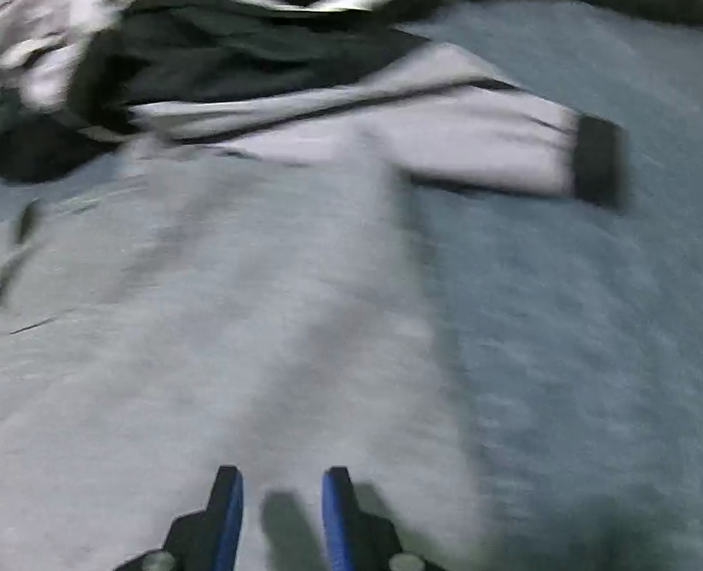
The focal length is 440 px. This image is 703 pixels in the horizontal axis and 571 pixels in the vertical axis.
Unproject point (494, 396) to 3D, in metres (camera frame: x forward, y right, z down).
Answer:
(0.162, 0.056, 0.041)

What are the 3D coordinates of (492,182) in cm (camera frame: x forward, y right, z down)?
(23.0, 7.8, -5.8)

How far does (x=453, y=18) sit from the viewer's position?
46.5cm

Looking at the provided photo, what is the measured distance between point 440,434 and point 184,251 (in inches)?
6.27

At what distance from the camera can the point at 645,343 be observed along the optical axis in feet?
0.54

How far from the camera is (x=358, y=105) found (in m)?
0.30

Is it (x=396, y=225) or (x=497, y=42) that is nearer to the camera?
(x=396, y=225)

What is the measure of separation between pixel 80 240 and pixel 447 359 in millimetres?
249

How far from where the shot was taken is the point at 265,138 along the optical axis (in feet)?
0.96

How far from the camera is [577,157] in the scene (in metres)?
0.22

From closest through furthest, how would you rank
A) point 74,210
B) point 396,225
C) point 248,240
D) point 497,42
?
point 396,225
point 248,240
point 74,210
point 497,42

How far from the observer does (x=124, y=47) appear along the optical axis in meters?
0.31

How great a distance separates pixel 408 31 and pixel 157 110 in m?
0.30

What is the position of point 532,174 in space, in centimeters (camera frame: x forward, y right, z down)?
(22.1, 9.8, -6.3)

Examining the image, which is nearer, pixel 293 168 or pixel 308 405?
pixel 308 405

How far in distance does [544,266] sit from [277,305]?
0.414 ft

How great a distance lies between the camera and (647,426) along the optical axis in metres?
0.14

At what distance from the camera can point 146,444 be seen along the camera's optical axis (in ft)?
0.49

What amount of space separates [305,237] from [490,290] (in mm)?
85

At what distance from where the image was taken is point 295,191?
0.761 ft

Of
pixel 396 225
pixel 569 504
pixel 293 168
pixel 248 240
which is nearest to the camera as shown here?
pixel 569 504

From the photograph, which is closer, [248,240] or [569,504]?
[569,504]

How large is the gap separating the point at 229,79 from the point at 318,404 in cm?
28.1
